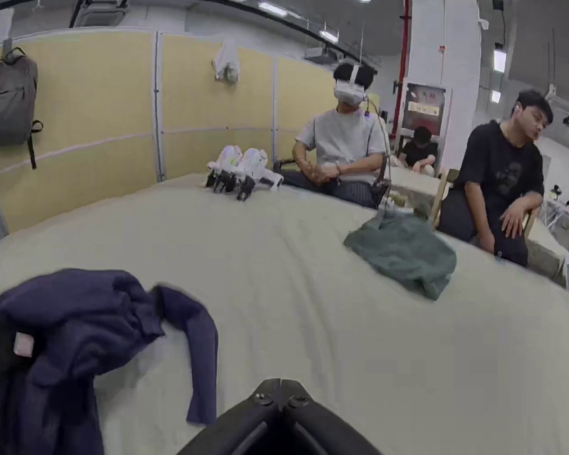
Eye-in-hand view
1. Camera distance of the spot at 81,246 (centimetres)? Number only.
58.1
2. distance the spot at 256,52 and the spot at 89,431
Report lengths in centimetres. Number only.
221.6
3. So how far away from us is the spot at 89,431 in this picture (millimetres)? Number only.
170
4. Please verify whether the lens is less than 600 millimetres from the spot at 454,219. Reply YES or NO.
NO.
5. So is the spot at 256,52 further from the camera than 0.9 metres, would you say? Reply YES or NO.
YES.
